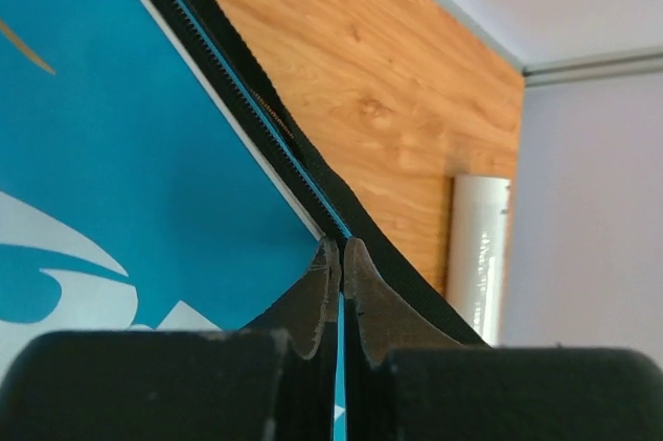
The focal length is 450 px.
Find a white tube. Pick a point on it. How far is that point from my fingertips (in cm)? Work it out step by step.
Where the fingertips would meet: at (341, 247), depth ≈ 14.9 cm
White tube: at (480, 201), depth ≈ 52.5 cm
Forward = object depth − fingertip depth = 52.5 − 14.9 = 37.6 cm
Right of the fingertips ≈ 15.8 cm
Down from the fingertips ≈ -0.9 cm
Total distance = √(forward² + right² + down²) = √(37.6² + 15.8² + (-0.9)²) = 40.8 cm
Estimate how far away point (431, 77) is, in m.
0.521
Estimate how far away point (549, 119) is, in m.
0.748
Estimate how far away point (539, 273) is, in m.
0.729
